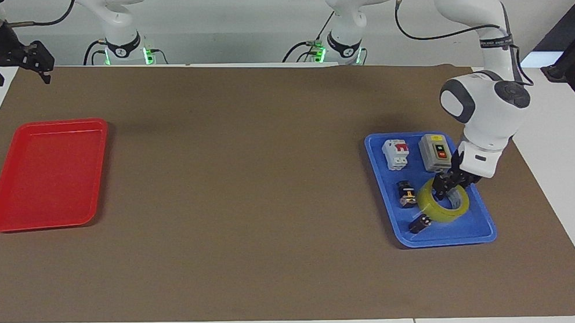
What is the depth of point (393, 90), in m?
1.187
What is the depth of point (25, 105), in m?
1.124
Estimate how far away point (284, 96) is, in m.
1.172
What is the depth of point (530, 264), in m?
0.871
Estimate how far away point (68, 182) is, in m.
0.966
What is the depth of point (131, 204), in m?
0.937
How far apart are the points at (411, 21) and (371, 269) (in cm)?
151.5
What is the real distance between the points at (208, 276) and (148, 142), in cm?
42.6
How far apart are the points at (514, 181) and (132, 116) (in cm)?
112.7
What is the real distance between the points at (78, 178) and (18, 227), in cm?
17.9
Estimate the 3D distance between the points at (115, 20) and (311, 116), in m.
0.721
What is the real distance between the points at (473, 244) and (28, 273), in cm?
107.5
